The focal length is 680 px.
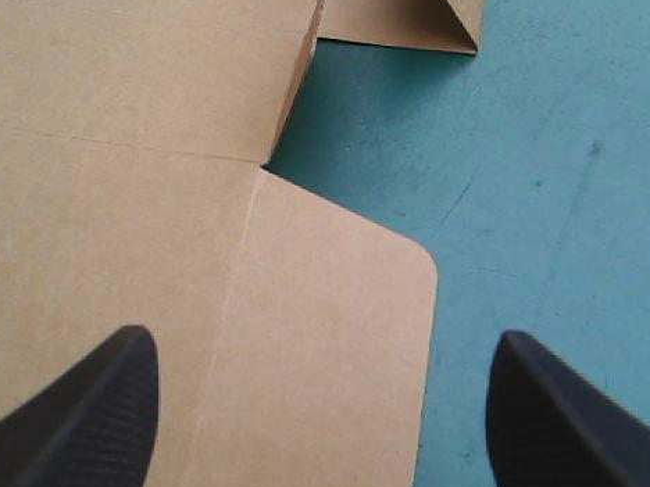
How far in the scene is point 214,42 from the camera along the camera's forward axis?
40.6 centimetres

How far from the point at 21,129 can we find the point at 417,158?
223 mm

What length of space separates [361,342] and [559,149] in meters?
0.151

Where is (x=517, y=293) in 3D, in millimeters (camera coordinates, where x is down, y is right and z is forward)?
(24, 94, 340)

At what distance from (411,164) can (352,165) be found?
0.032 m

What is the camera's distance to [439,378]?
326 mm

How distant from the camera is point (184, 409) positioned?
32.3 centimetres

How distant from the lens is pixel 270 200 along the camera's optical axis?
361 millimetres

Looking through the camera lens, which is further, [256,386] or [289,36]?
[289,36]

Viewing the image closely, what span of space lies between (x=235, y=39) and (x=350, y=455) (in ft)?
0.804

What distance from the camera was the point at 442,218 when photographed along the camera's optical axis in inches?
14.06

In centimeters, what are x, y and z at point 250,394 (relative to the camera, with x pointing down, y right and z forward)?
(7.0, -3.5, 32.5)

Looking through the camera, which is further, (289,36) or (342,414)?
(289,36)

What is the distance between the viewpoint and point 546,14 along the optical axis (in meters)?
0.405

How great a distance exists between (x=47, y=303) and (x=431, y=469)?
0.200 meters

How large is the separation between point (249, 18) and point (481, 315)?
22.5cm

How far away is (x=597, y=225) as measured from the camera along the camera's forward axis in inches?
13.84

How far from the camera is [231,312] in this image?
0.339 metres

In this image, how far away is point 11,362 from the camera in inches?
13.17

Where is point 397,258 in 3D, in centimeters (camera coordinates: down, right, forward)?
(0.8, 3.7, 34.7)
